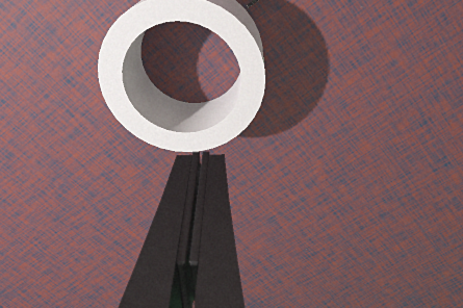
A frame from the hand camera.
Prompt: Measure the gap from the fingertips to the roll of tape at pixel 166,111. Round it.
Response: 0.19 metres

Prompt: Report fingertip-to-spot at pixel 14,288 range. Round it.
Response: 0.40 metres

